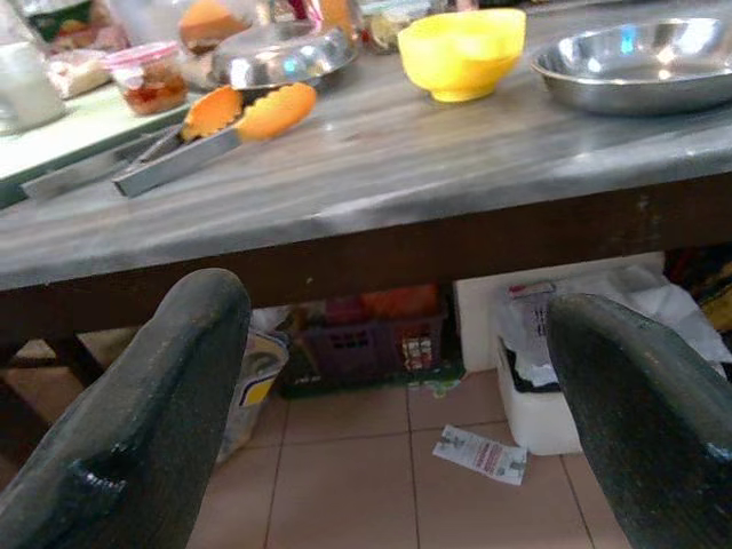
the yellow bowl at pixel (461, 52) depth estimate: 35 cm
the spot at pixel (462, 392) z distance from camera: 100 cm
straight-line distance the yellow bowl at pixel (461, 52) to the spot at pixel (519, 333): 53 cm
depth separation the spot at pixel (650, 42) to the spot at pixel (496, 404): 61 cm
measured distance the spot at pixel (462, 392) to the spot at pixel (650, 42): 78 cm
